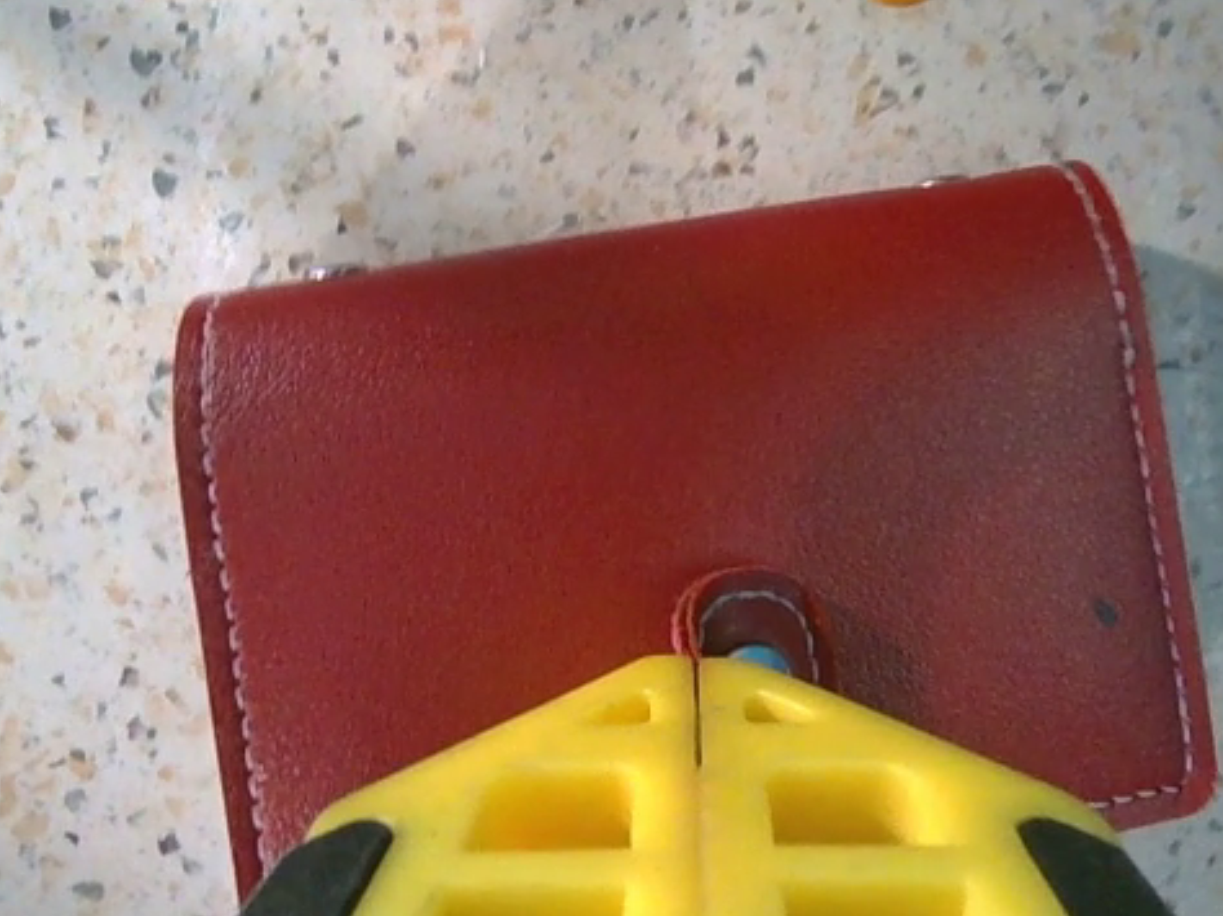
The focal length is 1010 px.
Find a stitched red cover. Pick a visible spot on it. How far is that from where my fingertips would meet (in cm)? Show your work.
Where the fingertips would meet: at (699, 713), depth ≈ 9.3 cm
Stitched red cover: at (465, 470), depth ≈ 9.6 cm
Forward = object depth − fingertip depth = 9.6 − 9.3 = 0.3 cm
Right of the fingertips ≈ -2.2 cm
Down from the fingertips ≈ -2.2 cm
Straight-line distance = √(forward² + right² + down²) = √(0.3² + (-2.2)² + (-2.2)²) = 3.1 cm
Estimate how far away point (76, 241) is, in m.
0.13
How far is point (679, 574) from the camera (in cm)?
9.8
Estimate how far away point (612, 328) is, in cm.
9.9
